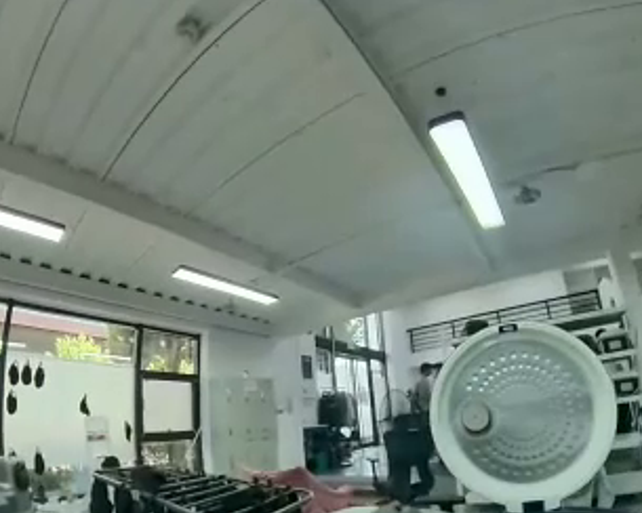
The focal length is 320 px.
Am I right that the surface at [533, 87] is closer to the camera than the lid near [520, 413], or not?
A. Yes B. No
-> B
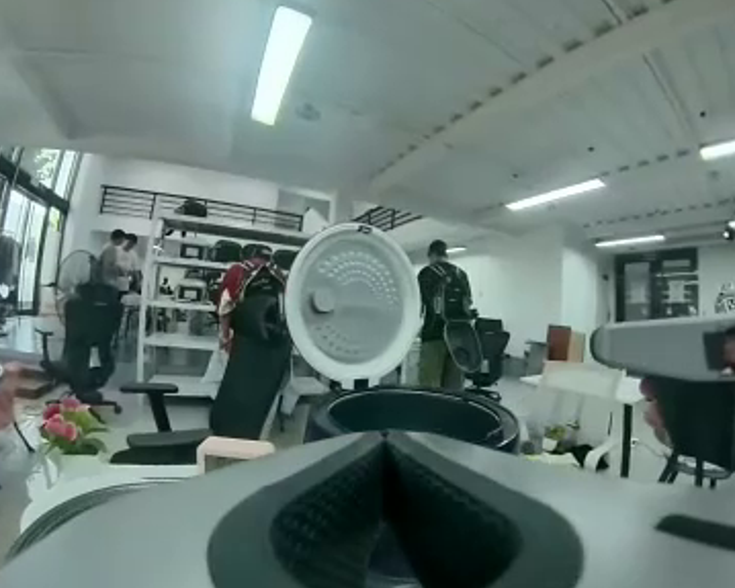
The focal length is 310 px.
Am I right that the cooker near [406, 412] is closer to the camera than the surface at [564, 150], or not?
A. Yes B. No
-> A
